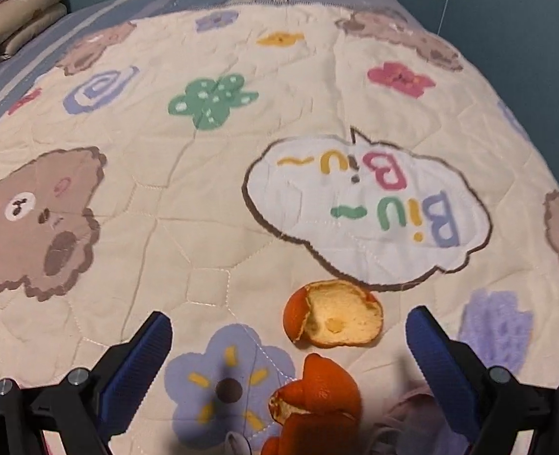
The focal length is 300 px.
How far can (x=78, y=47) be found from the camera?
1.476 feet

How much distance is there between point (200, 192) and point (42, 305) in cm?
16.0

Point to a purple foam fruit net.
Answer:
(423, 447)

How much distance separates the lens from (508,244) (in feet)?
0.624

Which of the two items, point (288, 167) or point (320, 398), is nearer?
point (320, 398)

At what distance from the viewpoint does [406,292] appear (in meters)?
0.181

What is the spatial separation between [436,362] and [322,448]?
73 millimetres

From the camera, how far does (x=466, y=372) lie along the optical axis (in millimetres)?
66

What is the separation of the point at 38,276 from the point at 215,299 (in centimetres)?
16.0

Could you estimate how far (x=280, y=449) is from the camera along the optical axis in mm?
115

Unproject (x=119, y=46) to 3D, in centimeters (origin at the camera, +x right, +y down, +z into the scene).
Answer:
(-28.4, -31.8, 40.7)

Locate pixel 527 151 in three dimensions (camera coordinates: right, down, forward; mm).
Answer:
(292, -91, 258)

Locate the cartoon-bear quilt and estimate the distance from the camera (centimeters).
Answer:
(190, 200), 22.6 centimeters

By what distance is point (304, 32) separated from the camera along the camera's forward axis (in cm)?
38.3

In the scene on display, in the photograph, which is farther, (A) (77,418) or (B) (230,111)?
(B) (230,111)

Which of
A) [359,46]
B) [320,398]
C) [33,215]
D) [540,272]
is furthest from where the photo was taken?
[359,46]

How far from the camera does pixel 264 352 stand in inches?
6.54

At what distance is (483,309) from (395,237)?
0.267 feet

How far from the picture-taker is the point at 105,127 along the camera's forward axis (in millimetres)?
284
